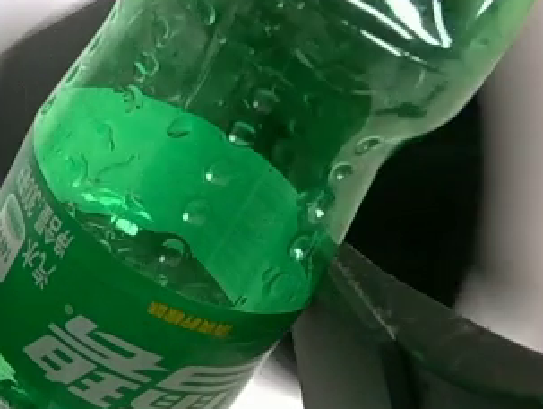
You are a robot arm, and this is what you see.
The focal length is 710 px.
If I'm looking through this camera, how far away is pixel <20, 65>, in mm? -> Approximately 426 millimeters.
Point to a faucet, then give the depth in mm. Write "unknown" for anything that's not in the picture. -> unknown
